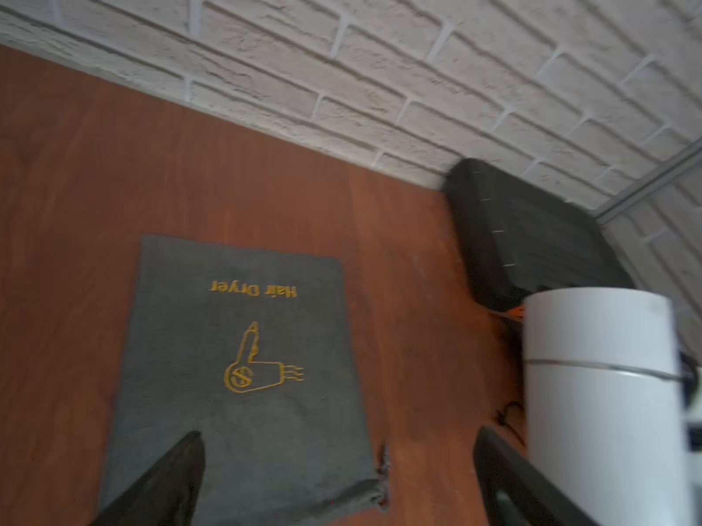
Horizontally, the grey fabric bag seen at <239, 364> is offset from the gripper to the left.
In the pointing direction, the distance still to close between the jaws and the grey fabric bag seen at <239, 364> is 146 millimeters.
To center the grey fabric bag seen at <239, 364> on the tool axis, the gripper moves 95 millimeters left and 107 millimeters down.
